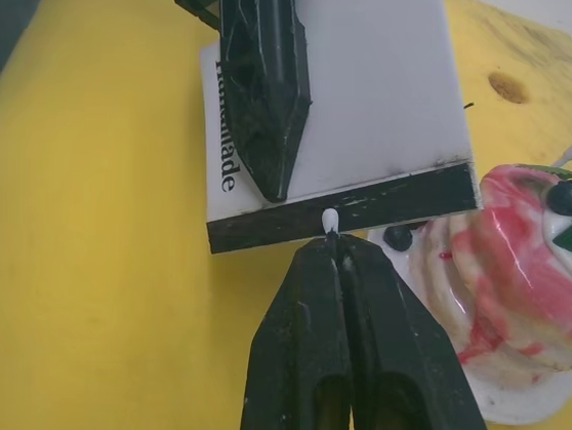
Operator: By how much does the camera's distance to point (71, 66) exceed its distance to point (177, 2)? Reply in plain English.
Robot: Something like 6.3 centimeters.
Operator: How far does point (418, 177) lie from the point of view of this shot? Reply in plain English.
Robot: The depth is 9.4 centimeters.
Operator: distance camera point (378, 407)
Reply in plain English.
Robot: Approximately 6.1 centimeters.
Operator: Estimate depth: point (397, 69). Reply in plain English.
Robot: I'd say 10.2 centimeters.
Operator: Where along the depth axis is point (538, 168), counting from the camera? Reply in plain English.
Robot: I'd estimate 15.5 centimeters.
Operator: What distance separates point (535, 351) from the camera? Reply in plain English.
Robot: 14.3 centimeters.
